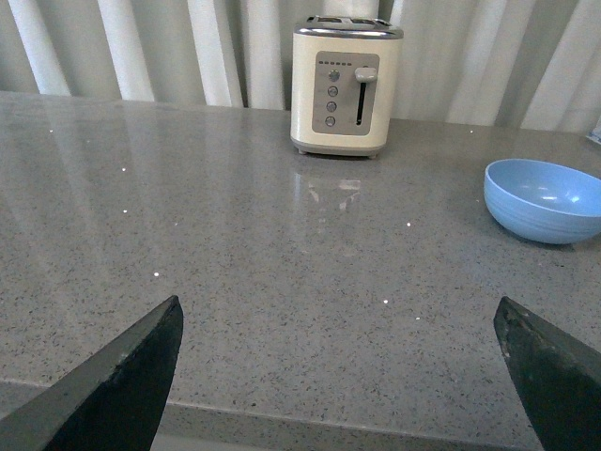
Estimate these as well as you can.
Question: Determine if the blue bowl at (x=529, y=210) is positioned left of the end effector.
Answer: no

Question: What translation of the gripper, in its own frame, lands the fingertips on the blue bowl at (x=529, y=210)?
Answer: right: 21.2 cm, down: 9.3 cm, forward: 24.2 cm

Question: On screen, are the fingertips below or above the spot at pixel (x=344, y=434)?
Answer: above

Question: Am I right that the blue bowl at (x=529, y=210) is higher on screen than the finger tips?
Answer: yes

